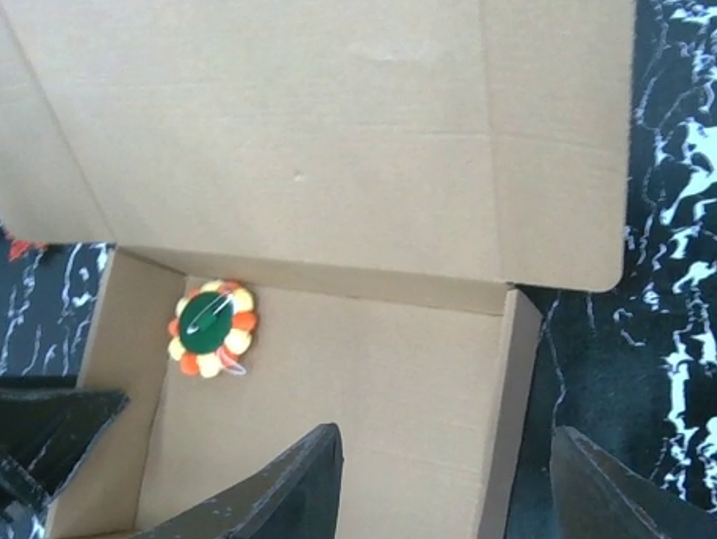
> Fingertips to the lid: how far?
161 millimeters
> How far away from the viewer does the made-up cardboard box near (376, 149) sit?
271 millimeters
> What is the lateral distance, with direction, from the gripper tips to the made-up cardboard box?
31 millimeters left
